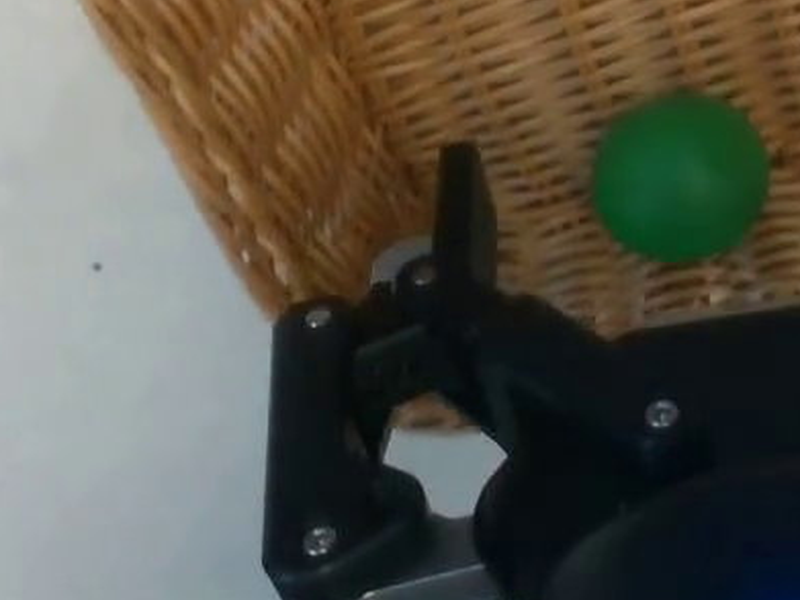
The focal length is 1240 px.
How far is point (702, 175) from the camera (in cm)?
30.3
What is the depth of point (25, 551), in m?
0.44
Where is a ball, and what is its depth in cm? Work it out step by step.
Position in the image: (680, 177)
Endpoints: (595, 164), (769, 189)
Span in the image = √((769 − 595)² + (189 − 164)²) = 176 px
Physical span ≈ 4.4 cm
Distance from the camera = focal length × physical span ÷ span in the image = 1240 × 4.4 ÷ 176 = 31.0 cm
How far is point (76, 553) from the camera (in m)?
0.44
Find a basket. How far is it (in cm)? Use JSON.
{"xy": [281, 33], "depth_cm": 30.2}
